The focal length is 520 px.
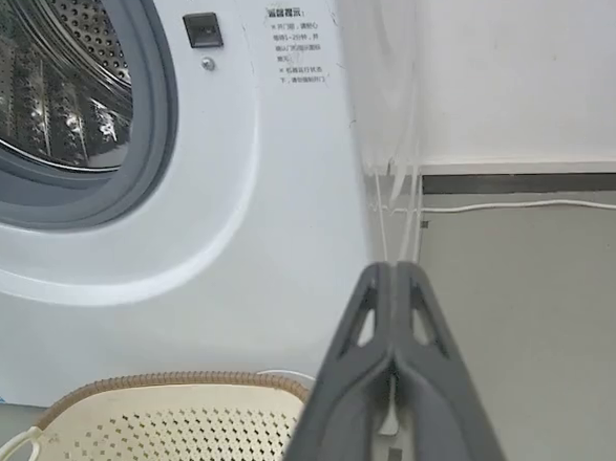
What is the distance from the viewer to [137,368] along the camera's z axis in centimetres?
59.6

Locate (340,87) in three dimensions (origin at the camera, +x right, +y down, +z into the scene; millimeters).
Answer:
(21, -93, 333)

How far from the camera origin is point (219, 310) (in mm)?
497

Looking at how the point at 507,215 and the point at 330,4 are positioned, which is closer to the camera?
the point at 330,4

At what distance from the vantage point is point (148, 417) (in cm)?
57.8

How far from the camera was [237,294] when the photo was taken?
477 mm

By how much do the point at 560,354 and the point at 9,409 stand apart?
770 mm

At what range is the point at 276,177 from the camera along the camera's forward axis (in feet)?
1.27

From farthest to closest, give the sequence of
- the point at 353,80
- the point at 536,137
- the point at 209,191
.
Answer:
the point at 536,137 > the point at 209,191 > the point at 353,80

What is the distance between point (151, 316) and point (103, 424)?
0.494ft

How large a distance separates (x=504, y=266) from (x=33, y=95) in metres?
0.69

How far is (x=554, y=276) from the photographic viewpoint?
75.6 cm

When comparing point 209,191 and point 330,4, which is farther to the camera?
point 209,191

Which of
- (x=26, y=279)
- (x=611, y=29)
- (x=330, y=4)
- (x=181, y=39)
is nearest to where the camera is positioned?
(x=330, y=4)

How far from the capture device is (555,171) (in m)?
0.87

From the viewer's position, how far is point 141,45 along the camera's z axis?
0.37 metres

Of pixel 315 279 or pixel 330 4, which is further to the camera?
pixel 315 279

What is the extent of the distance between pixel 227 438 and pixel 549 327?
45.2cm

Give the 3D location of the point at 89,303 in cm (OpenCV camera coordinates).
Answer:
(-21.6, 7.3, 54.1)

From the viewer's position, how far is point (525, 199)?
0.90m

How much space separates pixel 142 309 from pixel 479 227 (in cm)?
59.2

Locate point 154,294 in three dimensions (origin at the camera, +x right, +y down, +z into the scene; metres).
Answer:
(-0.143, 0.061, 0.505)

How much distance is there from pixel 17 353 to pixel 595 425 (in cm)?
68.7
